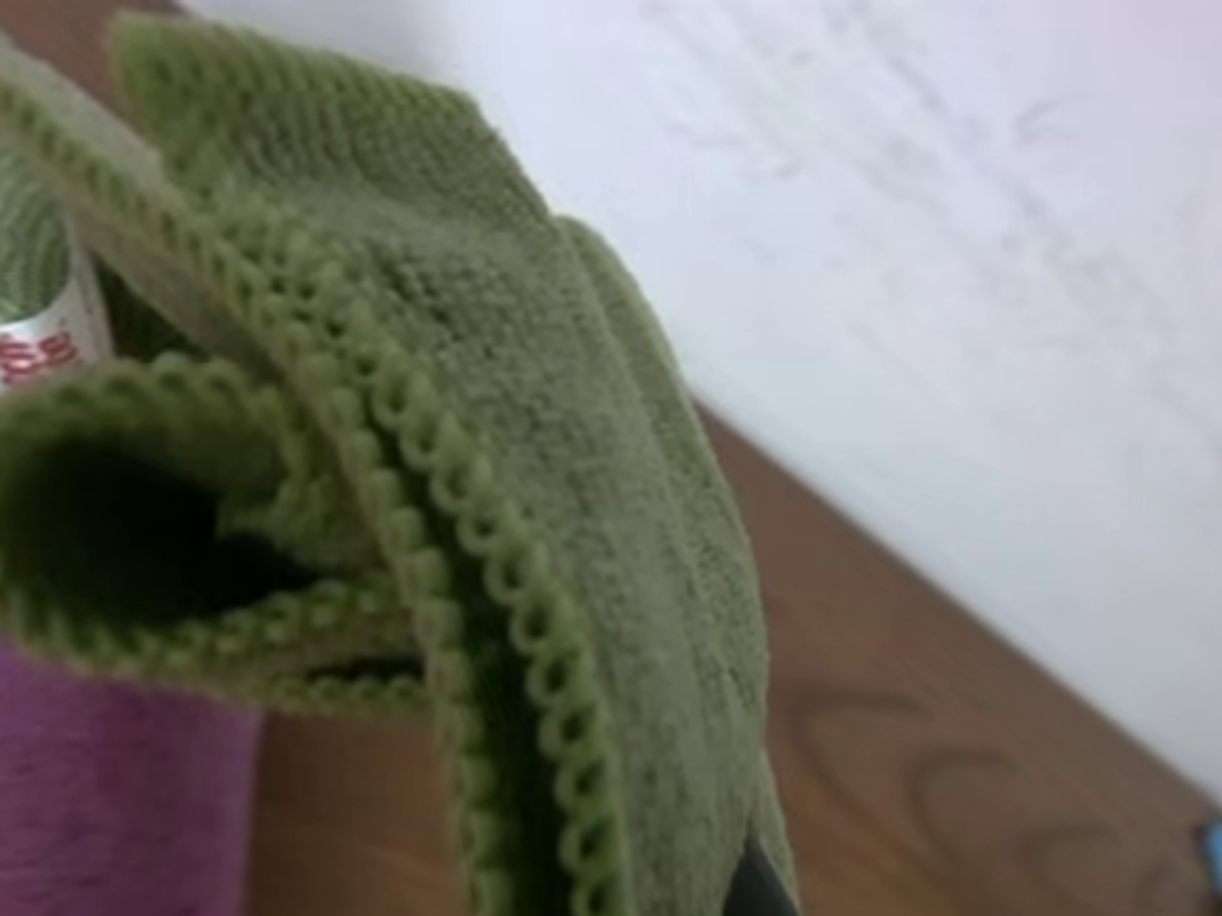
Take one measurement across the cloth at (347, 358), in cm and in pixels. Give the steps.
Physical size: about 5.6 cm
Edge pixels: (117, 675), (501, 148)
Apparent size = sqrt((501 - 117)^2 + (675 - 148)^2) = 652 px
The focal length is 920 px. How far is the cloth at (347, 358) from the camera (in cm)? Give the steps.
Distance = focal length * physical size / apparent size = 920 * 5.6 / 652 = 7.9 cm
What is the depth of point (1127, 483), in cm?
43.1
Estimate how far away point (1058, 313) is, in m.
0.359
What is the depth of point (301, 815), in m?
0.264
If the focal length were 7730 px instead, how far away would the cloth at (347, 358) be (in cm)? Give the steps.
Distance = focal length * physical size / apparent size = 7730 * 5.6 / 652 = 66.4 cm
